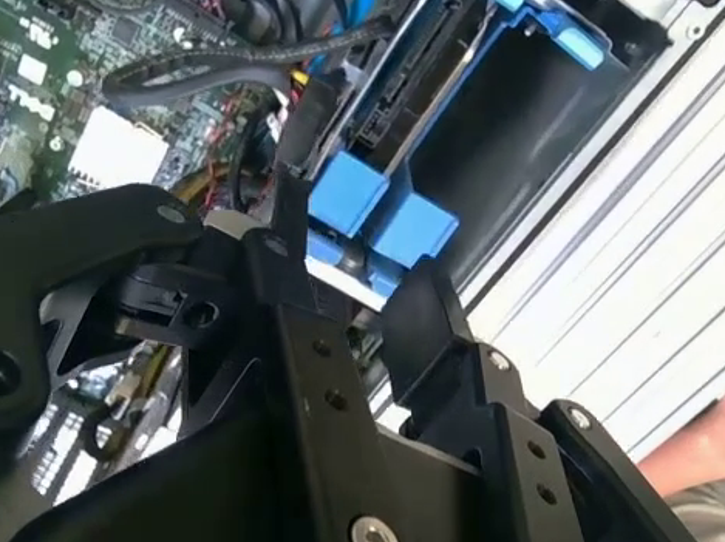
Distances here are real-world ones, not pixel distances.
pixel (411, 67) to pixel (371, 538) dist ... 16.9 cm
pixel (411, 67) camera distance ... 20.4 cm
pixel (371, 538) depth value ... 6.6 cm
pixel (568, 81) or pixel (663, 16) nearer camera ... Pixel (663, 16)
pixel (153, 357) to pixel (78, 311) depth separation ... 30.7 cm
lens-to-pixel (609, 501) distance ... 10.3 cm
